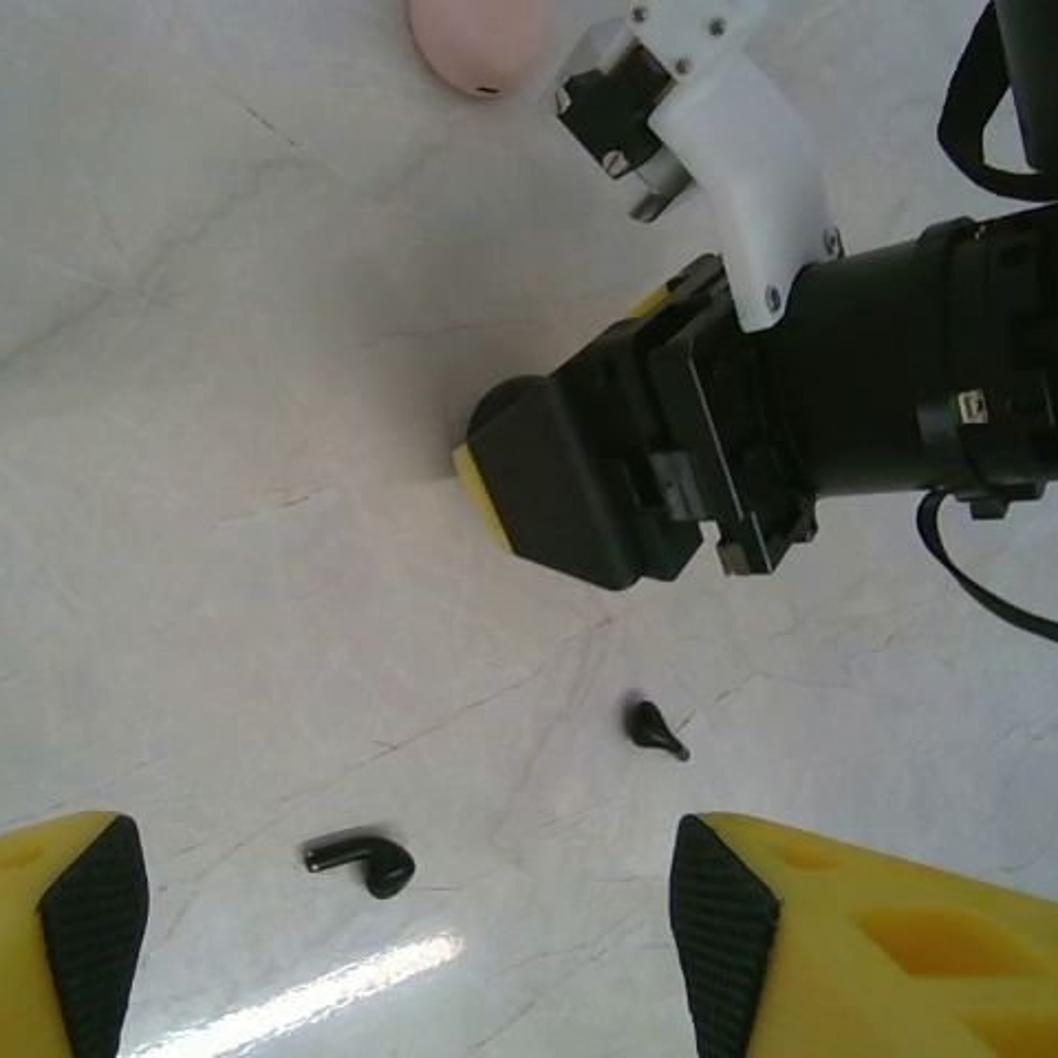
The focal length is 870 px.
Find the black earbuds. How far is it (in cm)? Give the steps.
Pixel: (389, 865)
Opposite edges: (327, 846), (409, 879)
Size in pixels = √((409 − 327)² + (879 − 846)²) = 88 px
Physical size ≈ 2.6 cm
Distance = focal length × physical size / size in pixels = 870 × 2.6 / 88 = 25.7 cm
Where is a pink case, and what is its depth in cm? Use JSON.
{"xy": [477, 40], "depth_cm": 28.2}
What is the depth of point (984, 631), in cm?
44.0
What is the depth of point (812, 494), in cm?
20.8
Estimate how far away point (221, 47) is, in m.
0.254
